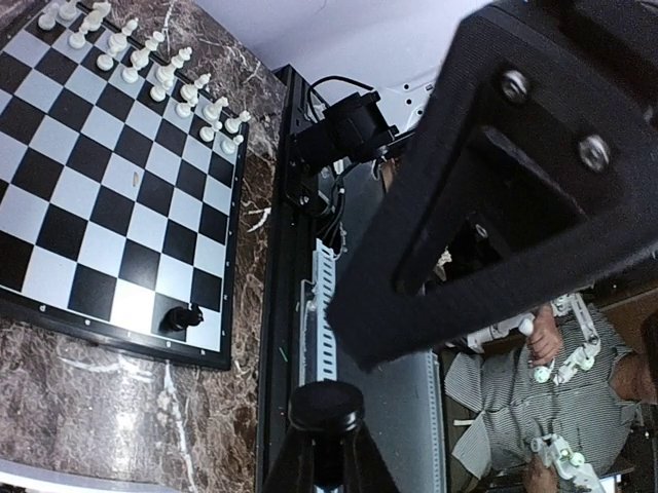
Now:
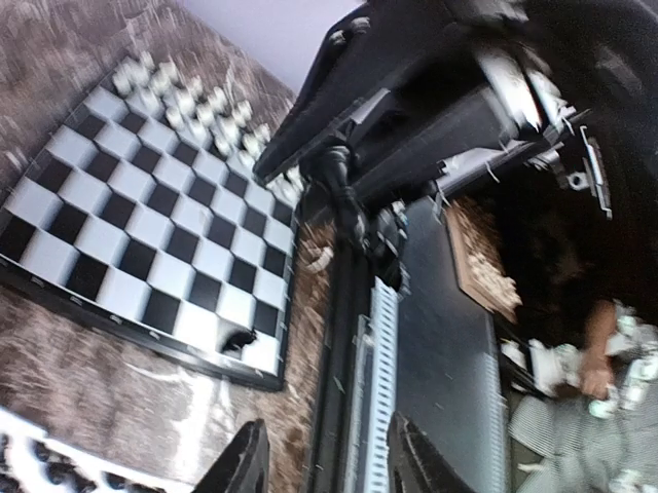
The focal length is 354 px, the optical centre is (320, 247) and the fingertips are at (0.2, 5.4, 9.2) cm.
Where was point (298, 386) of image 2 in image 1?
[244, 361]
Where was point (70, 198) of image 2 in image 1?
out of view
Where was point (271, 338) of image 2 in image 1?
[214, 312]
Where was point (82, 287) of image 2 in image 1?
[5, 274]
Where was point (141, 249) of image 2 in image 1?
[70, 221]
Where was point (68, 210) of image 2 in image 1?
out of view
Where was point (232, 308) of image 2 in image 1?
[172, 282]
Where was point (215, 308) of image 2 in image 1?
[154, 284]
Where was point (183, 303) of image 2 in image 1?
[119, 282]
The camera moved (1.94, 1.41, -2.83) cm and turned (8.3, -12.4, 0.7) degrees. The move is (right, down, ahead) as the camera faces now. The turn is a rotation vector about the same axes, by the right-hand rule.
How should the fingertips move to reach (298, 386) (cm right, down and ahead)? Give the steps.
Same point in image 1: (244, 361)
Lens distortion: too large to triangulate
Estimated depth ≈ 32.5 cm
Right of the camera ≈ -2.1 cm
Down from the camera ≈ 13.5 cm
Offset = (right, down, depth) − fingertips = (-2.1, 13.5, 32.5) − (0.2, 5.4, 9.2) = (-2.3, 8.1, 23.3) cm
Between the fingers? no
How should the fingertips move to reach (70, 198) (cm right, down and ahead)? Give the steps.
Same point in image 1: out of view, so can't triangulate
Estimated depth ≈ 22.4 cm
Right of the camera ≈ -19.3 cm
Down from the camera ≈ -3.8 cm
Offset = (right, down, depth) − fingertips = (-19.3, -3.8, 22.4) − (0.2, 5.4, 9.2) = (-19.5, -9.2, 13.2) cm
Between the fingers? no
